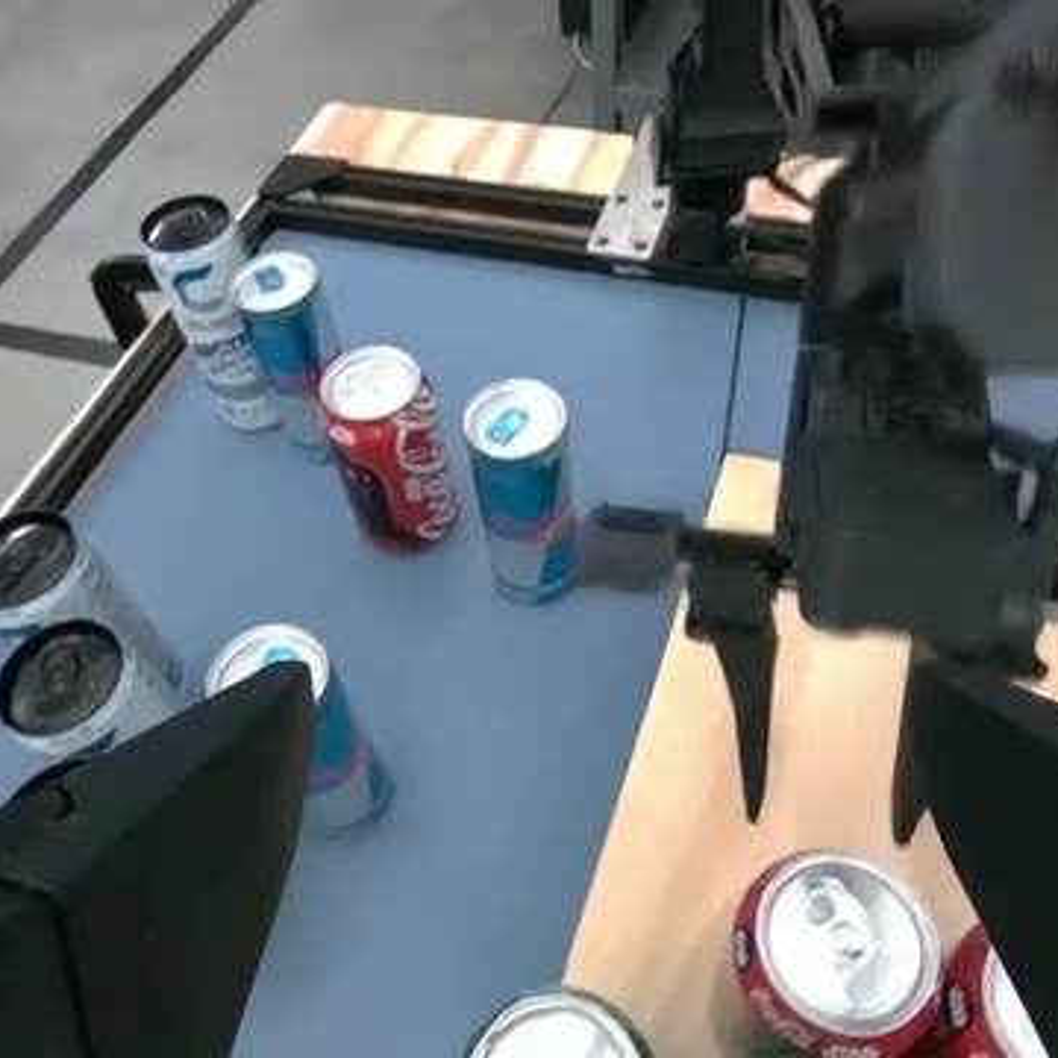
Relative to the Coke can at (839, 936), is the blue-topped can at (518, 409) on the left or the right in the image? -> left
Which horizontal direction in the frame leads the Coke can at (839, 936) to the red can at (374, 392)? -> left
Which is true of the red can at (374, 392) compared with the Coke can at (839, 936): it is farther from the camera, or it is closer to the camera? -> farther
